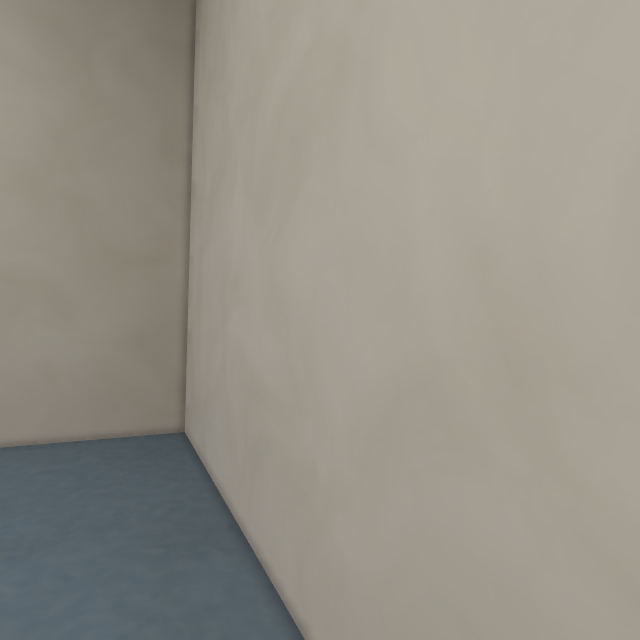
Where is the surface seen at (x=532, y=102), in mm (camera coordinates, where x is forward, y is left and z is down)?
(419, -194, -198)

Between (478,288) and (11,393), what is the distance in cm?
197.7

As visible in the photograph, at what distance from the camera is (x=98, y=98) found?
191.0 centimetres

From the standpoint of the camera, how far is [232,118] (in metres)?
1.422

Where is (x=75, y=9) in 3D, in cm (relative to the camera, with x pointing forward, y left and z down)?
(185.8, 99.0, -125.7)

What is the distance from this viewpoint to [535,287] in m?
0.412

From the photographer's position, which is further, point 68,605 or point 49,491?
point 49,491

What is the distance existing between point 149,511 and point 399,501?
101.1 cm

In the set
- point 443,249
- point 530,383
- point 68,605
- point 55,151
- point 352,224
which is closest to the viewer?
point 530,383

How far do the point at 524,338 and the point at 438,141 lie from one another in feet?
0.846

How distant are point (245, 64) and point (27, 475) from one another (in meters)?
1.503

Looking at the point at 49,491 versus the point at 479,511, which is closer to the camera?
the point at 479,511

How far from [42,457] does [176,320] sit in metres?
0.742

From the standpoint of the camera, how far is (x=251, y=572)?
1.061 m

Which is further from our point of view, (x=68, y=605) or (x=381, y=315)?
(x=68, y=605)

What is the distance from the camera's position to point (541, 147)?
40.9 centimetres

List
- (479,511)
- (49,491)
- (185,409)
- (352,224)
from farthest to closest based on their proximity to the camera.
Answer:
(185,409) > (49,491) > (352,224) > (479,511)

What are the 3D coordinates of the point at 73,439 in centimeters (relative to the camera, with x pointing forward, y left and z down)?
(193.8, 104.1, 50.5)

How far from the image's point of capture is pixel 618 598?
342mm

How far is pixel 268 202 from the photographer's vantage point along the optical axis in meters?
1.093

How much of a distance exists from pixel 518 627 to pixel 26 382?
6.502ft

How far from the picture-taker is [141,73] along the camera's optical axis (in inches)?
77.71

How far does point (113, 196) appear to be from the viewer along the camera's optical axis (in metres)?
1.953
